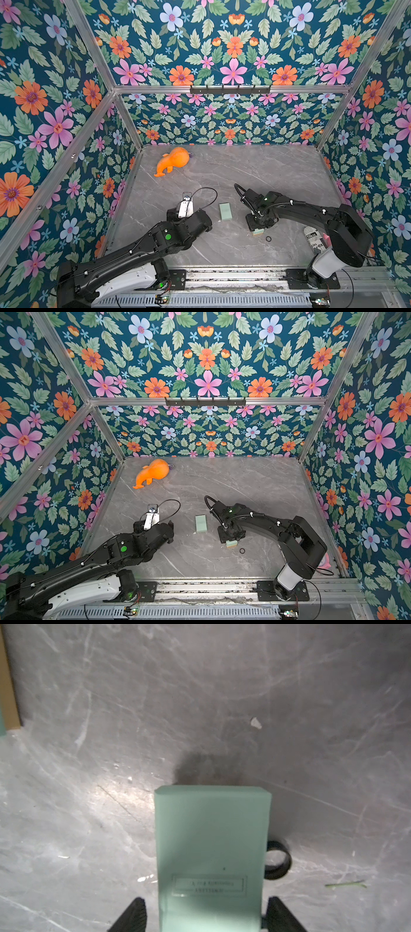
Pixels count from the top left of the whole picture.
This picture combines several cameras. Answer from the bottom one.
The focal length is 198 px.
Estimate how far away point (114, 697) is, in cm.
9.6
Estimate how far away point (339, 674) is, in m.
0.091
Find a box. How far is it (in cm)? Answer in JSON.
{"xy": [210, 837], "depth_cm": 8.6}
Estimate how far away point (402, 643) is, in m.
0.086
